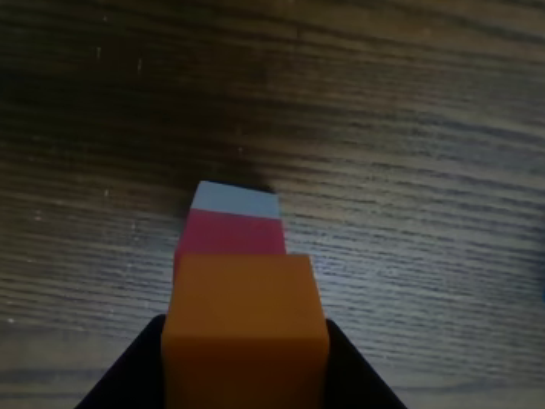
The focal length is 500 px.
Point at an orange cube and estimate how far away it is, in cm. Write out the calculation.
Location: (245, 339)
Endpoints: (163, 347), (328, 347)
Apparent span = 328 − 163 = 165 px
Actual span ≈ 2.6 cm
Distance = focal length × actual span ÷ apparent span = 500 × 2.6 ÷ 165 = 7.9 cm
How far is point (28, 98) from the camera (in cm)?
15.6
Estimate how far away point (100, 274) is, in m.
0.17
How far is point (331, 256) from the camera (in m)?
0.17
